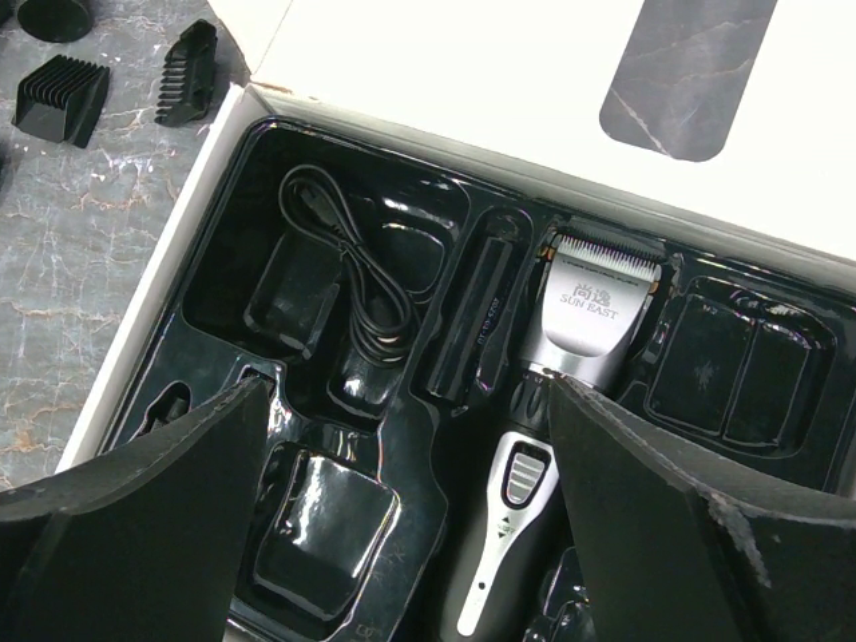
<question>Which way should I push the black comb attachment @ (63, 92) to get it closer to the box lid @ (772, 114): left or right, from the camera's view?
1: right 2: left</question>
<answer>1: right</answer>
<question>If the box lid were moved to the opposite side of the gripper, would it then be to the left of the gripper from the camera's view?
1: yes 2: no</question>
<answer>1: yes</answer>
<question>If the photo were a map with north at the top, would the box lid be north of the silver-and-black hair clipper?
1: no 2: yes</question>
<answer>2: yes</answer>
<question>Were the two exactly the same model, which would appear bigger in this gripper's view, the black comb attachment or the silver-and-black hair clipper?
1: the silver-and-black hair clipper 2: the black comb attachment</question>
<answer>1: the silver-and-black hair clipper</answer>
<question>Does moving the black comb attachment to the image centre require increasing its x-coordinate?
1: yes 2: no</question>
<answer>1: yes</answer>
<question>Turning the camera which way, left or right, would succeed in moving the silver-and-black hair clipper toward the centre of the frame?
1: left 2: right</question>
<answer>2: right</answer>
